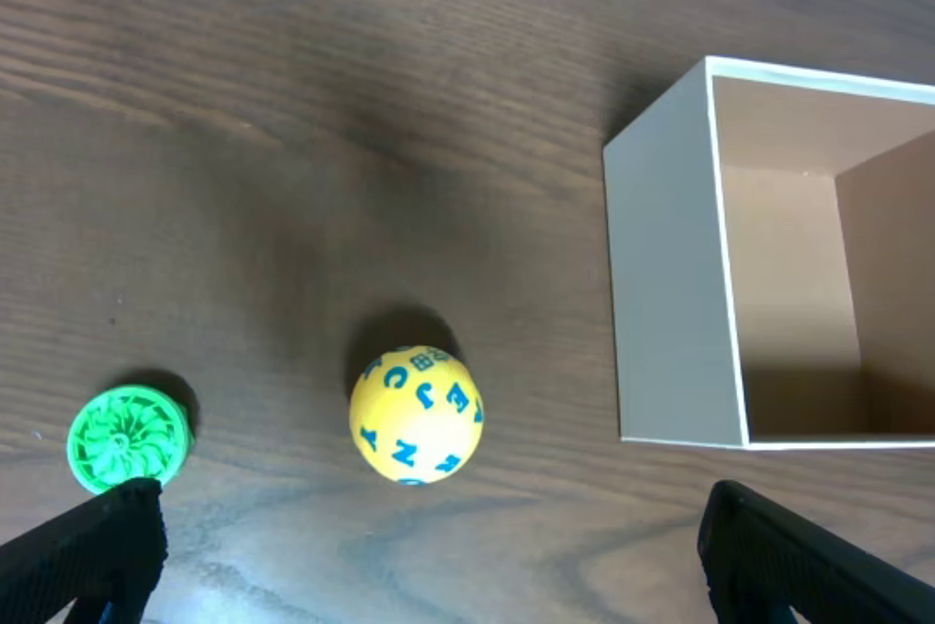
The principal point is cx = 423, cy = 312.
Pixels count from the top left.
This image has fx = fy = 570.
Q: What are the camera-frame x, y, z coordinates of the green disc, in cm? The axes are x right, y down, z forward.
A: (-13.5, 5.9, 25.6)
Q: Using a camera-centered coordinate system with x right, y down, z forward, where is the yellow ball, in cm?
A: (-0.4, 3.8, 25.2)
